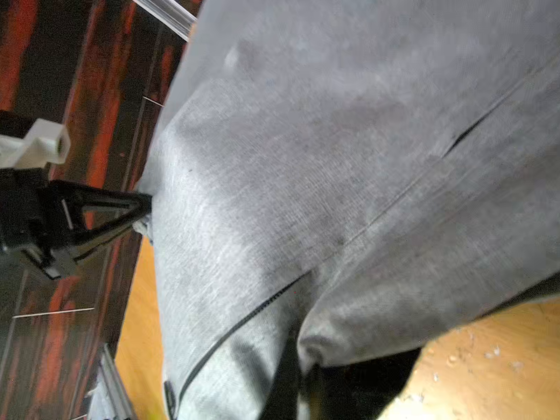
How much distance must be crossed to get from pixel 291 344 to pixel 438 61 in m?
0.132

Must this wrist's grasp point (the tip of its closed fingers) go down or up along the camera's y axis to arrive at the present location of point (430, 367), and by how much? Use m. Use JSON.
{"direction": "down", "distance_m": 0.035}

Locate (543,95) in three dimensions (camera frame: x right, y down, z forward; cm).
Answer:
(10.1, -4.1, 8.2)

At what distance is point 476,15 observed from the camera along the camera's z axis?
10.1 cm

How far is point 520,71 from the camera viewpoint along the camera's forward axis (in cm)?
8.8

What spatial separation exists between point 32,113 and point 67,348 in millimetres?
454

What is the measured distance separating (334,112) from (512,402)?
0.161m

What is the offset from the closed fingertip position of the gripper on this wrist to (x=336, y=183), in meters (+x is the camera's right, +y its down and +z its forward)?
(0.020, -0.063, 0.020)

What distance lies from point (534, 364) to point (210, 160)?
0.651ft

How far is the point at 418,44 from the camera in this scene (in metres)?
0.112

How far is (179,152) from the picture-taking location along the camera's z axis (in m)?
0.185

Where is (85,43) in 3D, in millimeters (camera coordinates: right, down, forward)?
(-386, -309, 500)

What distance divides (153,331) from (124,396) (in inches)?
6.19

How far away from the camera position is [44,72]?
18.62 inches

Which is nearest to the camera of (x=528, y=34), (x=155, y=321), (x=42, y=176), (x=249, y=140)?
(x=528, y=34)

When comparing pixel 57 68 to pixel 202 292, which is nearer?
pixel 202 292

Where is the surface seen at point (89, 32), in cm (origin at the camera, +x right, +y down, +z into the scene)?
(-37.8, -33.1, 50.1)

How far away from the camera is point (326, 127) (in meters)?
0.127

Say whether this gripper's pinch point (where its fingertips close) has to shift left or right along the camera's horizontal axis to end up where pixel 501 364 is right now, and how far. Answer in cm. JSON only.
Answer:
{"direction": "right", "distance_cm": 10.4}

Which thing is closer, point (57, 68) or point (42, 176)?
point (42, 176)

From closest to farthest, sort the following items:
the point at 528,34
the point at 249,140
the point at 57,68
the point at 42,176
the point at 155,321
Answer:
the point at 528,34, the point at 249,140, the point at 42,176, the point at 155,321, the point at 57,68

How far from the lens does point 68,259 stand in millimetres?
226

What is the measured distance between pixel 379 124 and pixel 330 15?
8.6cm

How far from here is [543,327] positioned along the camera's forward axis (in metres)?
0.102

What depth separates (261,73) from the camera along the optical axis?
170mm

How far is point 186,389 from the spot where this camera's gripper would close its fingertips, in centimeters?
9.1

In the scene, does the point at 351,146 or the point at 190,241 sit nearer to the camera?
the point at 351,146
